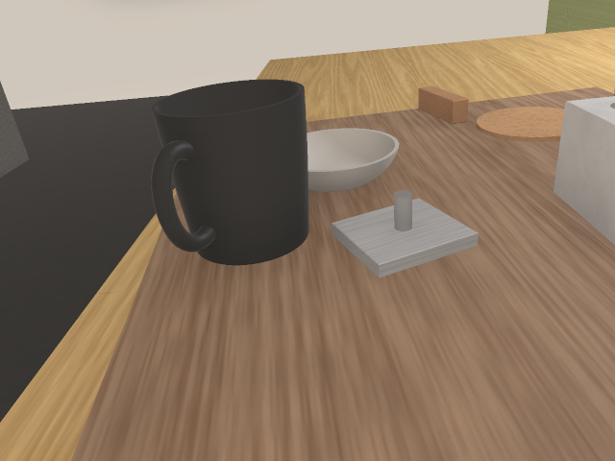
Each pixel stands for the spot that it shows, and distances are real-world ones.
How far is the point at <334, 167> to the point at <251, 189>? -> 15.2 centimetres
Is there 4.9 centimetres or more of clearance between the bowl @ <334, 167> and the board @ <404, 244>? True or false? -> false
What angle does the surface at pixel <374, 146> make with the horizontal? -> 55°
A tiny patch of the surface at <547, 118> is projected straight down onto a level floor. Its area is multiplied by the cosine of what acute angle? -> 0°
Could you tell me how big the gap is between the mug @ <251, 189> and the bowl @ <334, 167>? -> 1.0 centimetres
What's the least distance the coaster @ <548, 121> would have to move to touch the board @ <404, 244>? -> 15.6 centimetres
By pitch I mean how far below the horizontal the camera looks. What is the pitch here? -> 27°
